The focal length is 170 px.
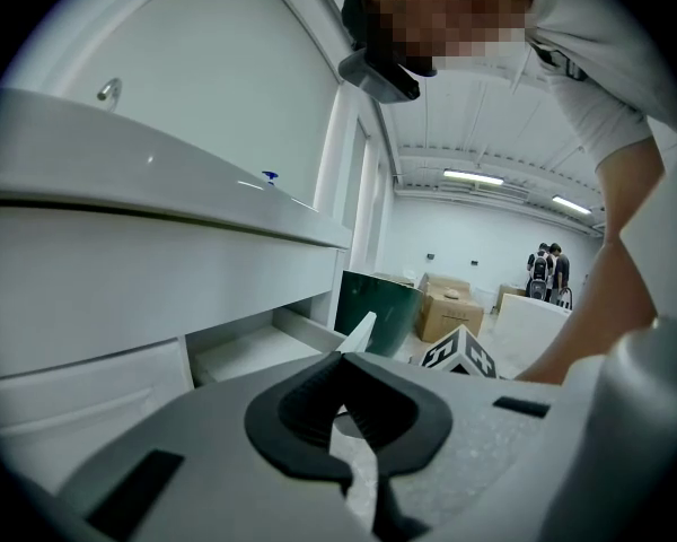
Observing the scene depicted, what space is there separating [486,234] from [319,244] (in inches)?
199.36

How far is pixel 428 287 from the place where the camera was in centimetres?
188.4

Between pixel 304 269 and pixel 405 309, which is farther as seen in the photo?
pixel 405 309

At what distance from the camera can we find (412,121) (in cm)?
203.3

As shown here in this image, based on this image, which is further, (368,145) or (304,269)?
(368,145)

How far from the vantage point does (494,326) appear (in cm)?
223.1

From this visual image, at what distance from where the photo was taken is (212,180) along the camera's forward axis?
10.8 cm

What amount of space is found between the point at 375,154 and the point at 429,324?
8.088 feet

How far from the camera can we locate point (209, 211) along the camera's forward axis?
4.46 inches

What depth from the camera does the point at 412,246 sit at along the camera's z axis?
13.913ft

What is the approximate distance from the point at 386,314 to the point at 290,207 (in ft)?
1.67

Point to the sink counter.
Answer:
(152, 195)

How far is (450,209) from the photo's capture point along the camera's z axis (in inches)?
149.87

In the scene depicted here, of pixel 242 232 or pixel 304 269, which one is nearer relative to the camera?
pixel 242 232

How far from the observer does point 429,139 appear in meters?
2.34

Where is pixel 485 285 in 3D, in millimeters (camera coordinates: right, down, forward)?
(3812, 361, 3553)

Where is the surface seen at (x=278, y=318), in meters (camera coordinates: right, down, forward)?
(-0.153, 0.121, 0.408)

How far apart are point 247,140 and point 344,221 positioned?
1.46m
